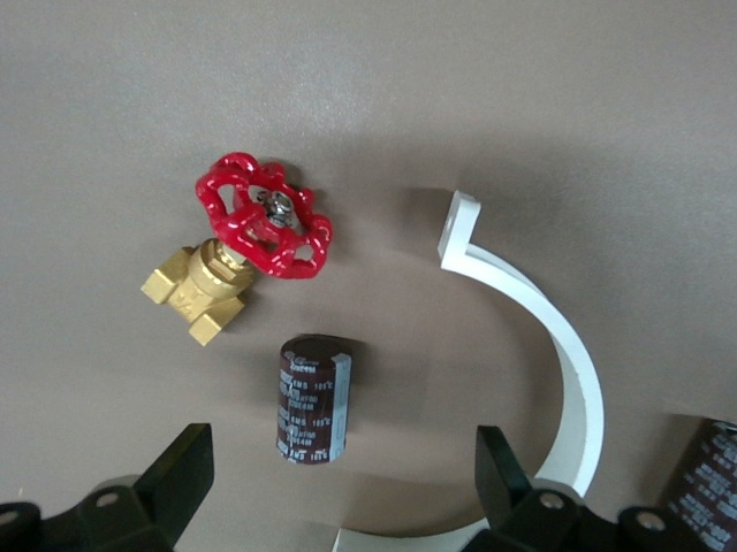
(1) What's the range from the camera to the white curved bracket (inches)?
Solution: 6.8 inches.
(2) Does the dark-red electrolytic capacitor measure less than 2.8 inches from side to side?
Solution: Yep.
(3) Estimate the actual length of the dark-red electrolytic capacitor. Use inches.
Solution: 2.1 inches.
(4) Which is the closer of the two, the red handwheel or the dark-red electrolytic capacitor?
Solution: The red handwheel.
